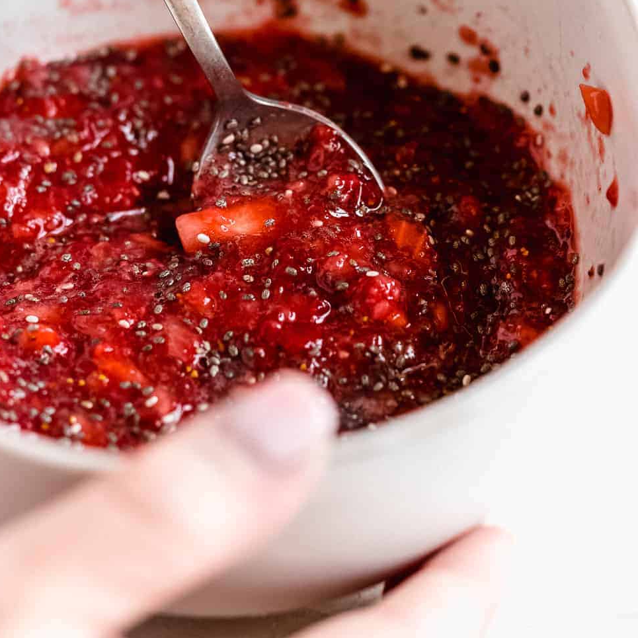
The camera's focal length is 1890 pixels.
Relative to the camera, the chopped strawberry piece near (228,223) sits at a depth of 331 millimetres.
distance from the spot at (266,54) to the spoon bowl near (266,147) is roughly 32 millimetres
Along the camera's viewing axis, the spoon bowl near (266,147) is 354 millimetres out.
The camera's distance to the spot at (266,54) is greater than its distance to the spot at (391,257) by 54 millimetres.
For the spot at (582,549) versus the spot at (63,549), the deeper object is the spot at (582,549).
